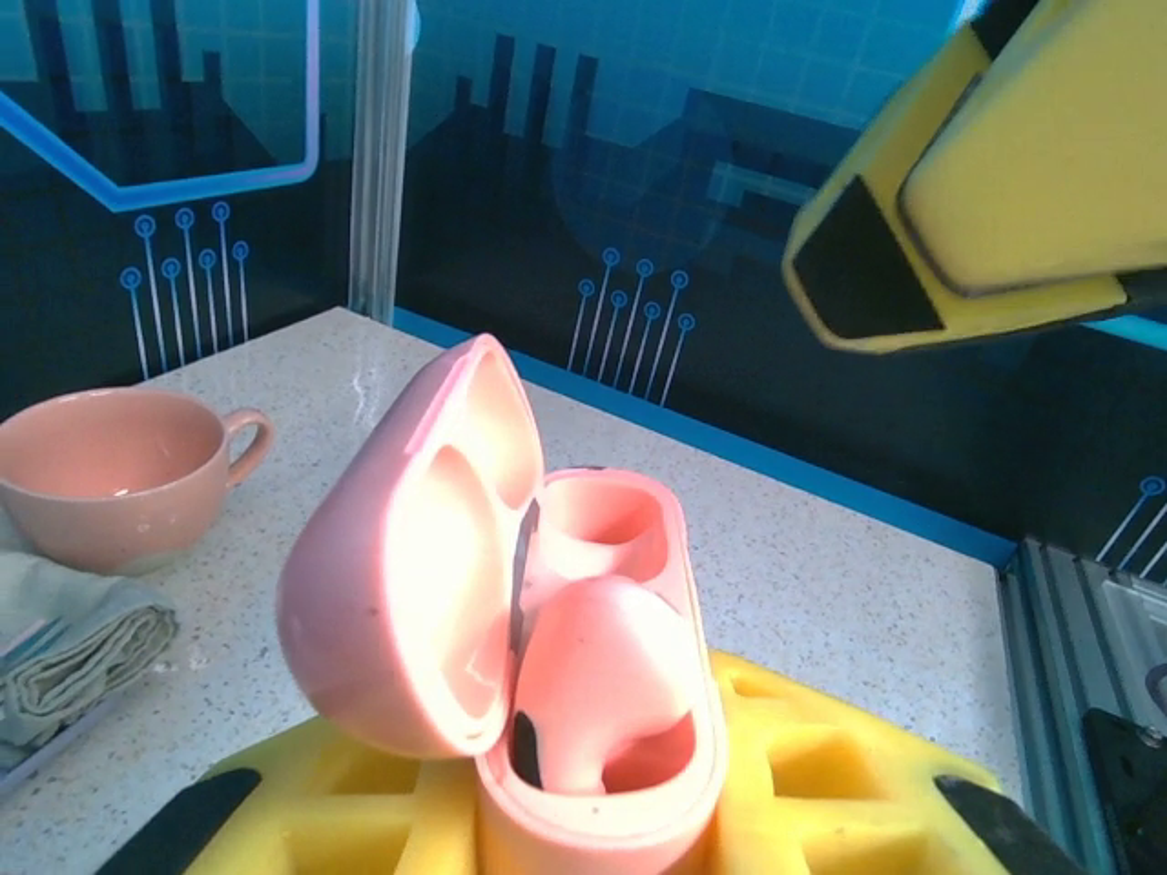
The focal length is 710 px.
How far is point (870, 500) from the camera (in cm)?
67.8
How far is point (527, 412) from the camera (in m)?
0.10
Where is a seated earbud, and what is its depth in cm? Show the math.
Pixel: (606, 673)
Endpoints: (518, 677), (692, 696)
Apparent span = sqrt((692 - 518)^2 + (696 - 677)^2) = 175 px
Actual span: about 1.4 cm
Distance = focal length * actual span / apparent span = 710 * 1.4 / 175 = 5.7 cm
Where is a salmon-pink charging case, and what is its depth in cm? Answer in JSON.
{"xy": [407, 600], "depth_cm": 4.7}
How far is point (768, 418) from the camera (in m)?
0.71
